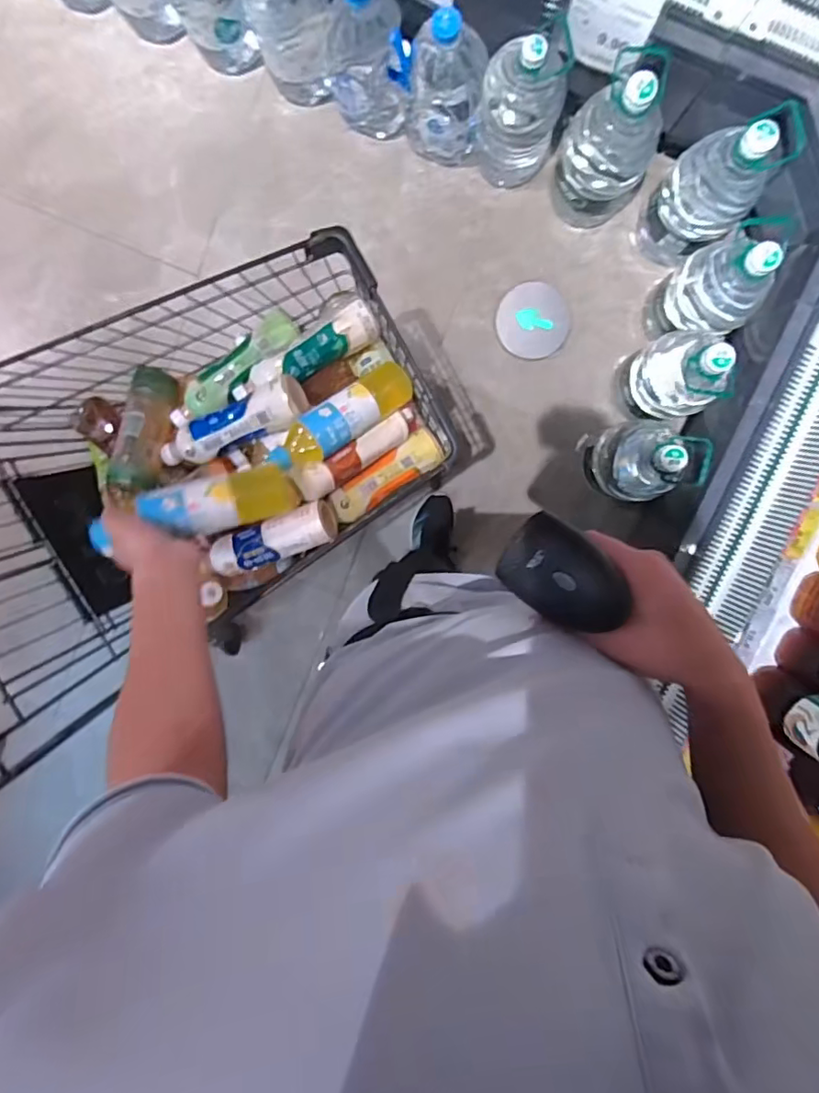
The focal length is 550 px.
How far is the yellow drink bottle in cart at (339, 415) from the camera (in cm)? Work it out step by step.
Edges: (271, 464), (407, 374)
Actual span ≈ 22.3 cm
Span in the image = √((407 − 271)² + (464 − 374)²) = 163 px
Distance = focal length × actual span ÷ span in the image = 550 × 22.3 ÷ 163 = 75.2 cm
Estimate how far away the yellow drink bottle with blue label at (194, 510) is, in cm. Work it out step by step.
Edges: (89, 537), (296, 486)
Actual span ≈ 25.6 cm
Span in the image = √((296 − 89)² + (537 − 486)²) = 213 px
Distance = focal length × actual span ÷ span in the image = 550 × 25.6 ÷ 213 = 66.1 cm
